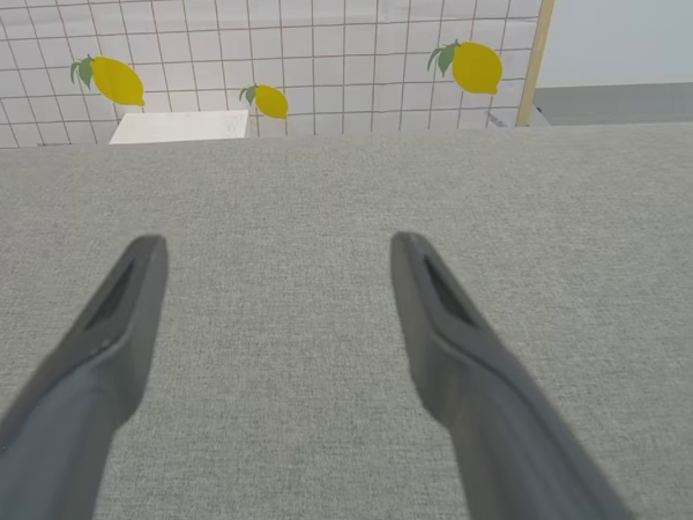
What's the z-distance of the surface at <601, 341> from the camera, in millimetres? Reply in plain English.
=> The depth is 284mm.
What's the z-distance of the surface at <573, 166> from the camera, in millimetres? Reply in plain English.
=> The depth is 408mm.
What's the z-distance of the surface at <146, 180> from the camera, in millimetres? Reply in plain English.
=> The depth is 384mm.
